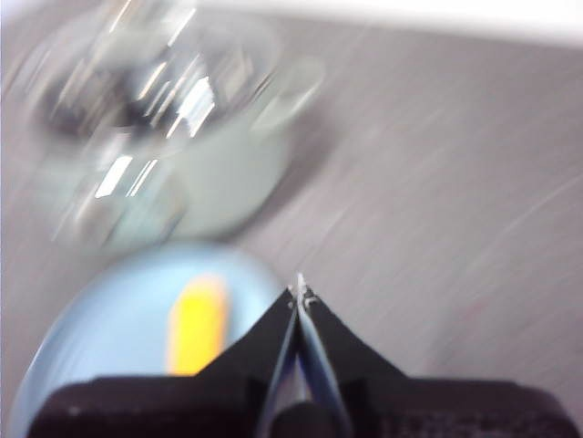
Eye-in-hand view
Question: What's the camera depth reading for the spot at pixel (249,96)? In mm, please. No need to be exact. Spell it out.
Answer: three hundred thirty-seven millimetres

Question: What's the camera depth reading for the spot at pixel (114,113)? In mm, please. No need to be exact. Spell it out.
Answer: four hundred sixty-six millimetres

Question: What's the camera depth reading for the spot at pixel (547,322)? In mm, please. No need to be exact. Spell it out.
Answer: three hundred thirty-nine millimetres

